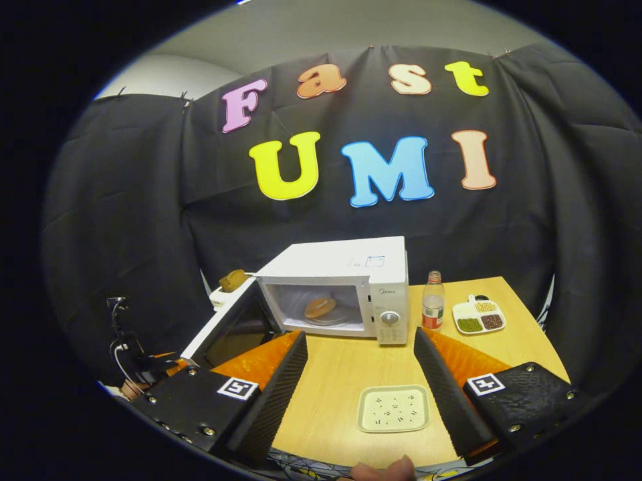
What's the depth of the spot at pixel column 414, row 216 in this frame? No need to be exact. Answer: 0.76 m
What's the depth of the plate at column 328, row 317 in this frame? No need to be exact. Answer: 0.62 m
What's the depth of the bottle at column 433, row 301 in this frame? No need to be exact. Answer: 0.45 m
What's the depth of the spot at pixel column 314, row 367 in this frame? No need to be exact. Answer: 0.47 m
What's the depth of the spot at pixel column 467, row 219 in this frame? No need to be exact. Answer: 0.68 m
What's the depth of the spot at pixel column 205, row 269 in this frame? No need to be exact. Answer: 1.09 m
